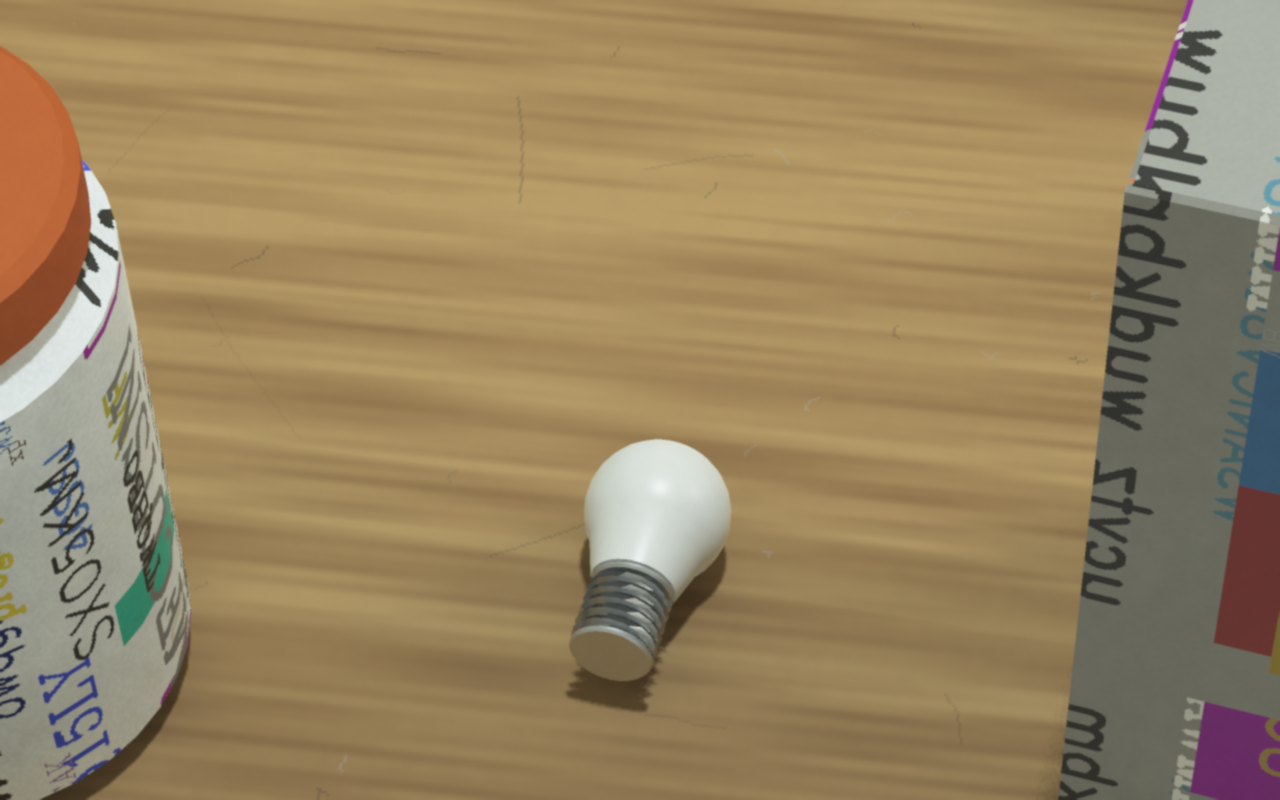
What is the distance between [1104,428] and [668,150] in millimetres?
216

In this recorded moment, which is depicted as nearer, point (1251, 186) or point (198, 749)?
point (1251, 186)

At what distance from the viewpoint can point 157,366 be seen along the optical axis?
0.634 meters

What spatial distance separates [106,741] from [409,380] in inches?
3.64

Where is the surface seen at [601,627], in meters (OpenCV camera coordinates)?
(-0.006, 0.035, 0.573)

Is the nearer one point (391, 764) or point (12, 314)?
point (12, 314)

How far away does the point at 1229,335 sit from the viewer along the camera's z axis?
1.441 ft

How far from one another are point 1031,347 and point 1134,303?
0.192 m

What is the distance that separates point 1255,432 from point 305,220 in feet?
0.810

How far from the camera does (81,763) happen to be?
570 millimetres

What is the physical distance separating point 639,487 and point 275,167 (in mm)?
116

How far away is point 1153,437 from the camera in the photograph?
45.8 cm

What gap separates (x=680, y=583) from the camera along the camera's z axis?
58.5 centimetres

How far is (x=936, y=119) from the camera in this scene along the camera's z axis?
2.187 feet

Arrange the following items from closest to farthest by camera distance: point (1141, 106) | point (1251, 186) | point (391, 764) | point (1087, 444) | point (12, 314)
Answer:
point (1251, 186) → point (12, 314) → point (391, 764) → point (1087, 444) → point (1141, 106)

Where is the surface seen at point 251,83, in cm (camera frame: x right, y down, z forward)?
(-7.1, -5.8, 67.7)

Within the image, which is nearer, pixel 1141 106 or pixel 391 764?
pixel 391 764

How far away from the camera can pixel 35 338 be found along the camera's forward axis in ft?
1.676

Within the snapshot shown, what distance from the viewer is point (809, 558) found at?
1.982ft

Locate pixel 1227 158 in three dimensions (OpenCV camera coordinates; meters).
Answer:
(0.068, -0.028, 0.428)

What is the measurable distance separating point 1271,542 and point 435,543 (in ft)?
0.597

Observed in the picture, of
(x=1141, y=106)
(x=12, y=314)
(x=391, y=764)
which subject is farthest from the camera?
(x=1141, y=106)

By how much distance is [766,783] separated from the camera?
0.576 meters
